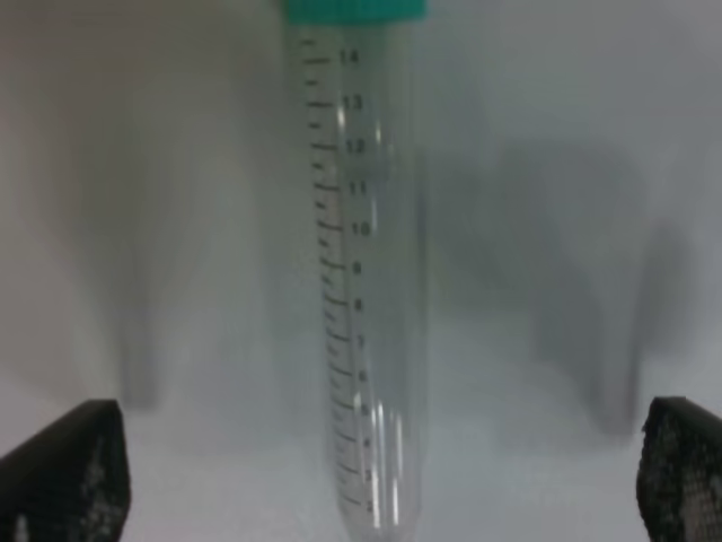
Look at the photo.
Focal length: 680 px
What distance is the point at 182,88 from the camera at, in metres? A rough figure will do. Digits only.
0.11
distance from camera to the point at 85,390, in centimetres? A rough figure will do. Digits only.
12
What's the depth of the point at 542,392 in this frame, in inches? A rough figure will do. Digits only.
5
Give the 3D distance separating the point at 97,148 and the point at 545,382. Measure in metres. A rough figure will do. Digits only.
0.09
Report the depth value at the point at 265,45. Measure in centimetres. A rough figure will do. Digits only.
11
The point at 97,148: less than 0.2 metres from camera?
Yes
